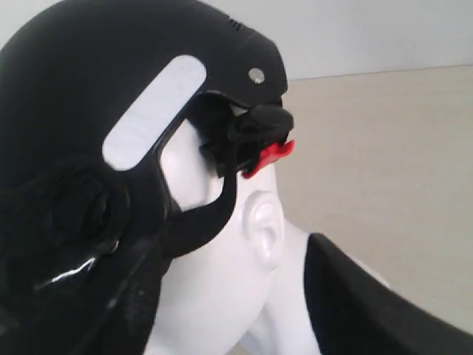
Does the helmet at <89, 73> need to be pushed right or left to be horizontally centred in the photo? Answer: right
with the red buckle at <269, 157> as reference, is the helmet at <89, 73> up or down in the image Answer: up
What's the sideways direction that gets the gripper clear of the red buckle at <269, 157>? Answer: left
